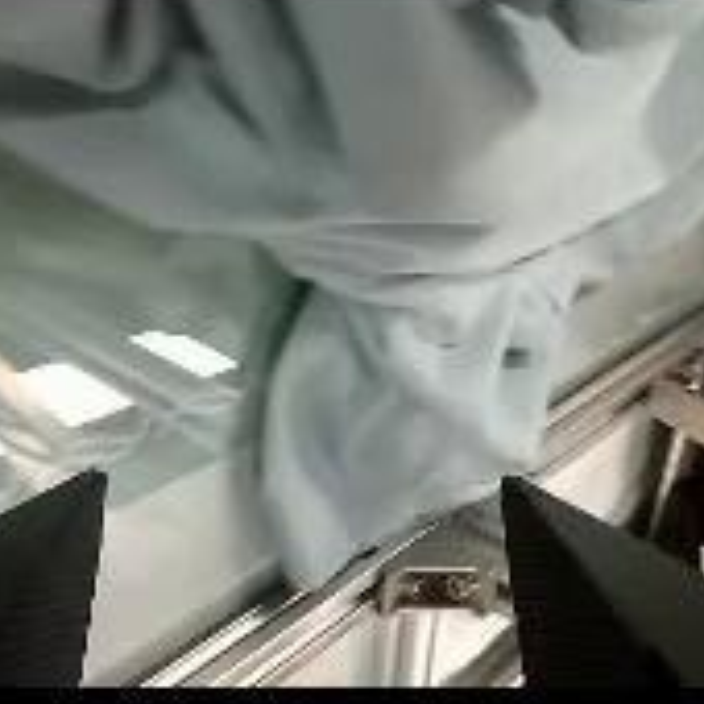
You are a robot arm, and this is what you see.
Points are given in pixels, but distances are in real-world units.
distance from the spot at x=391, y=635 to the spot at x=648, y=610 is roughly 28.9cm
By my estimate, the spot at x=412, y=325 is 28.4cm from the camera.
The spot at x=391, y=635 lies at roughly 36.4cm from the camera.
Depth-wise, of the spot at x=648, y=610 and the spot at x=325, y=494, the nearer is the spot at x=648, y=610.
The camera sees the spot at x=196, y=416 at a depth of 24.9cm.
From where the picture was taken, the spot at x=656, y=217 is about 44.3cm away.
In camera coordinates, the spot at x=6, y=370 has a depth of 20.1cm.
